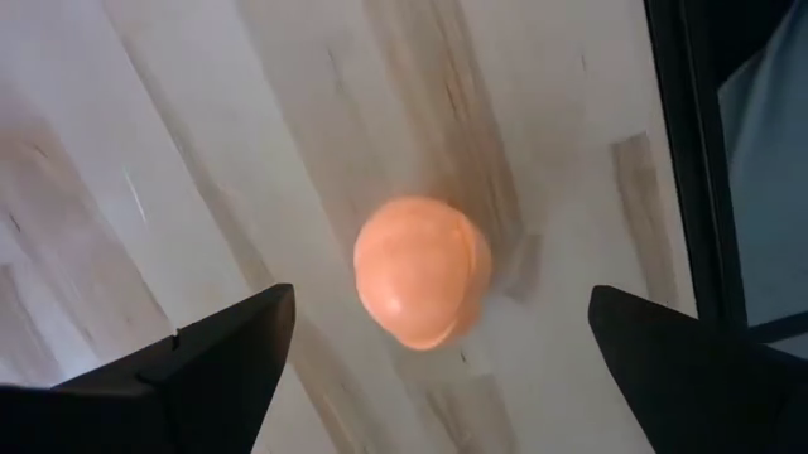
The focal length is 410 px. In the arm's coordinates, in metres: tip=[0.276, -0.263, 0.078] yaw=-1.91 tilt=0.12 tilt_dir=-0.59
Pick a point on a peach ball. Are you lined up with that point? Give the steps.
Peach ball: pixel (421, 267)
Going straight down, the gripper lands at: (433, 259)
Error right in the image ≈ -0.004 m
Error up in the image ≈ -0.003 m
Image right, in the arm's axes = (cos(yaw), sin(yaw)) = (cos(-1.91), sin(-1.91)) = (-0.333, -0.943)
Image up, in the arm's axes = (-sin(yaw), cos(yaw)) = (0.943, -0.333)
Move = error right × image right + error up × image up = -0.004 × (-0.333, -0.943) + (-0.003) × (0.943, -0.333) = (-0.001, 0.005) m
Target = tip + move = (0.276, -0.263) + (-0.001, 0.005) = (0.275, -0.258) m
Distance to move = √((-0.001)² + 0.005²) = 0.005 m
Lined up (within 0.02 m)? 0.005 < 0.02, so yes
